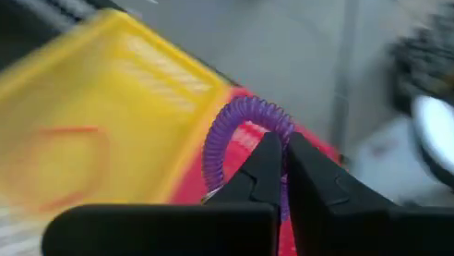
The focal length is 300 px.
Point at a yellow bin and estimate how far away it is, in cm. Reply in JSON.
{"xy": [89, 120], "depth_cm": 23.5}
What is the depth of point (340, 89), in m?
2.289
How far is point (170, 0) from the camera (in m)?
1.879
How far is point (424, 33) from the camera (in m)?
2.697
